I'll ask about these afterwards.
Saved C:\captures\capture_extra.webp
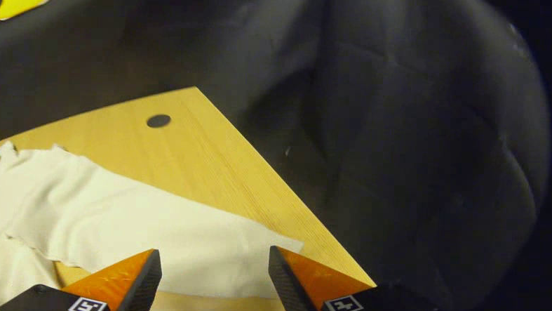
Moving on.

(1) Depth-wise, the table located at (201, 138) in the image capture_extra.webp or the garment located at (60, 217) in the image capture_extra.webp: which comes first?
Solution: the garment
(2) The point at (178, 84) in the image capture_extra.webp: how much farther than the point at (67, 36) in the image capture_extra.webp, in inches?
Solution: 11.1 inches
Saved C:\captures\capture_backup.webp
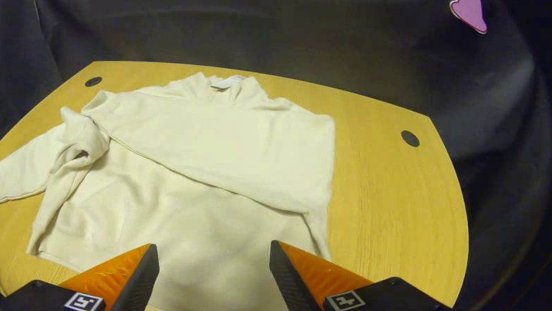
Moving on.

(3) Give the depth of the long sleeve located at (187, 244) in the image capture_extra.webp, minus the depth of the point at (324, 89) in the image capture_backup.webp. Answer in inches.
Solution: -14.2 inches
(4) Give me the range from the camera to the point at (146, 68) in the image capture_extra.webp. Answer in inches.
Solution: 18.7 inches
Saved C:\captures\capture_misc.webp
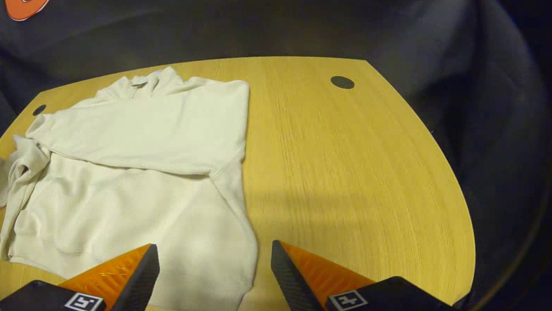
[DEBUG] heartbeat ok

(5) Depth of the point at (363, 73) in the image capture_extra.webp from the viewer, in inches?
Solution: 21.5 inches
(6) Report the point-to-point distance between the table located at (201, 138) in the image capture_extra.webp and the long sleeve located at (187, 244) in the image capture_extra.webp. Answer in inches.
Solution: 8.9 inches
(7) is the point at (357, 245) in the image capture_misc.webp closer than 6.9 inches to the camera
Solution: no
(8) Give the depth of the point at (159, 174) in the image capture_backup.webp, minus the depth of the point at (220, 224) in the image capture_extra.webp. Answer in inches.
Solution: 1.7 inches
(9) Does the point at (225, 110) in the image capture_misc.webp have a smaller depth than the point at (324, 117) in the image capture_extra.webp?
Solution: yes
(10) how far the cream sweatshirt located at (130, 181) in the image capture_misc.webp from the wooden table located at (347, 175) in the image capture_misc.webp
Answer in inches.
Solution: 11.6 inches
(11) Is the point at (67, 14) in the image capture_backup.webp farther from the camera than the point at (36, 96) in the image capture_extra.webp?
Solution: yes
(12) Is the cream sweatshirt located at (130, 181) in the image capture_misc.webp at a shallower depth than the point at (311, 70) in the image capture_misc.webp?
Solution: yes
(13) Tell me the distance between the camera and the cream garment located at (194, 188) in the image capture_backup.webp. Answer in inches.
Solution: 11.4 inches
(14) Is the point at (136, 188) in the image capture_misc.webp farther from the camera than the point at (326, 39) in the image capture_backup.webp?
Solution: no
